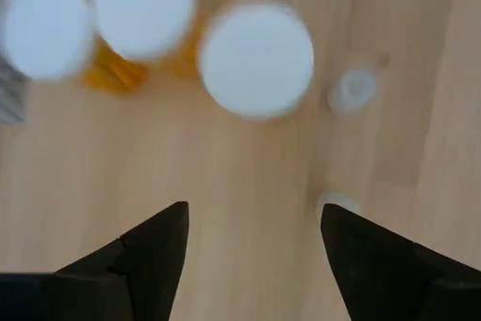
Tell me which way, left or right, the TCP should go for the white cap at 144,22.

Left

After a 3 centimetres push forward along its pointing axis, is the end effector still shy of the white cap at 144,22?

Yep

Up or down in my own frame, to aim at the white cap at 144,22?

Up

